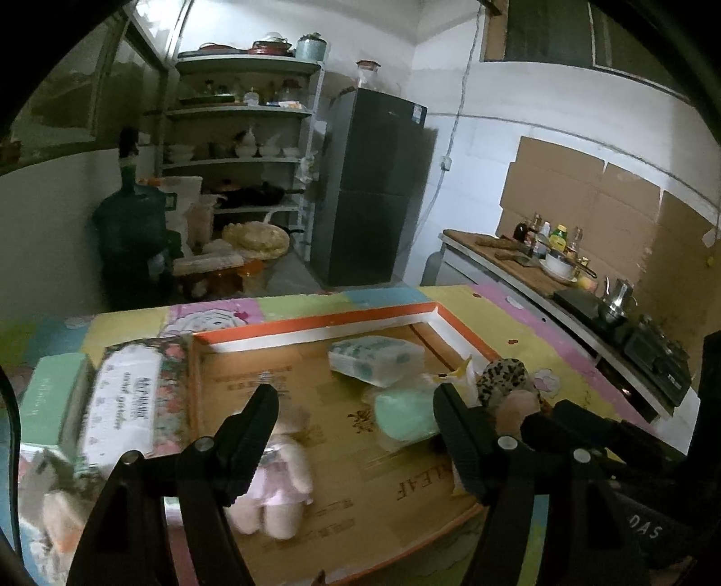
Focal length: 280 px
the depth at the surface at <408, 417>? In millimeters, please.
180 mm

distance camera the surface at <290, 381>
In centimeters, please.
24.4 cm

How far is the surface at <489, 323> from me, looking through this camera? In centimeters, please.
39.7 cm

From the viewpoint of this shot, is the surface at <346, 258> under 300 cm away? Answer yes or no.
yes

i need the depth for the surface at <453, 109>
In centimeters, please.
150.9 cm

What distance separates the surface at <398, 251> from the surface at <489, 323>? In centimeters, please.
194.6 cm

